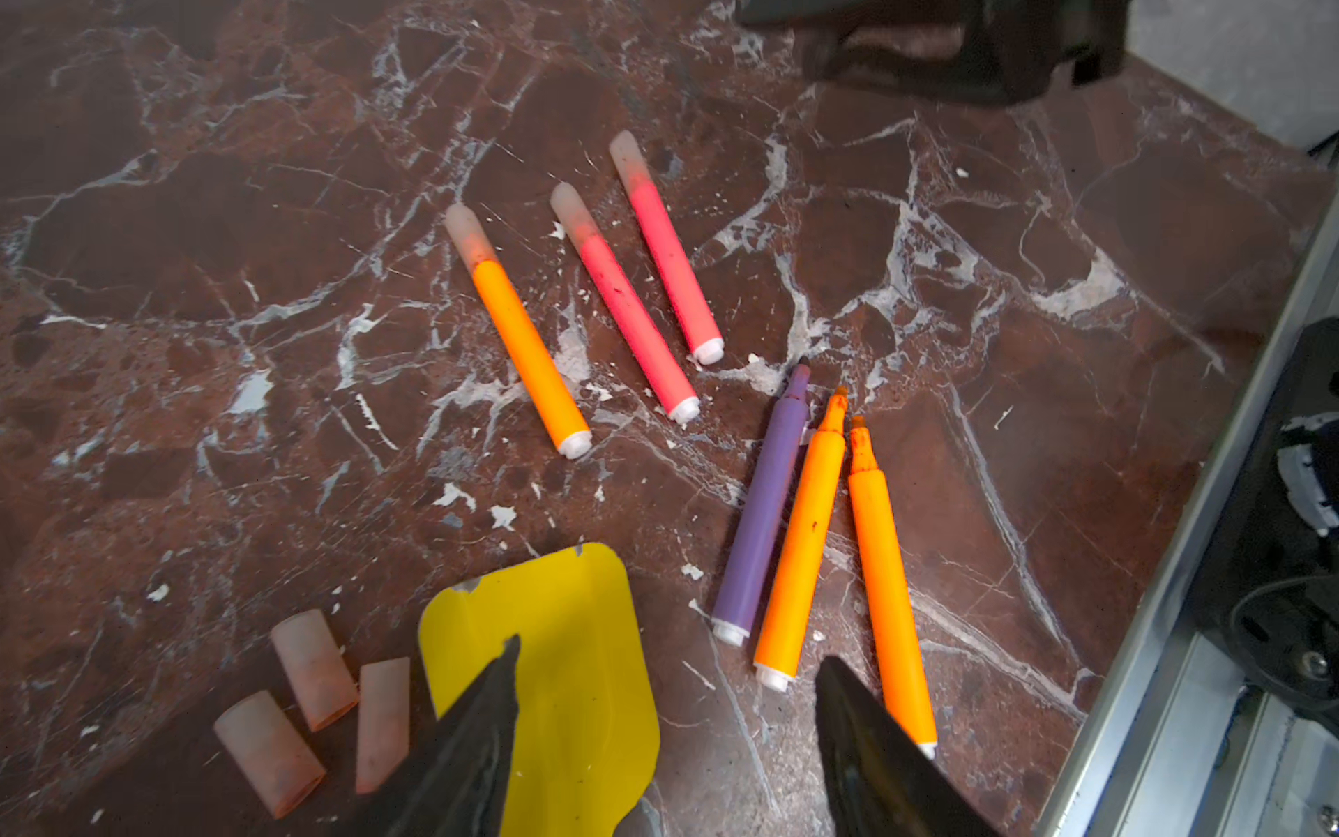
Turn the image a quarter turn counterclockwise. Which of the orange pen at column 811, row 513 or the pinkish pen cap at column 267, row 748 would then be further right?
the pinkish pen cap

In a horizontally flipped copy of this image, which side of the pinkish pen cap at column 267, row 748 would the purple pen at column 760, row 521 be on, left or right?
left

To crop away whatever lies beyond the purple pen at column 760, row 521, on the side opposite the pinkish pen cap at column 267, row 748, which edge of the image would you trim, left or right?
right

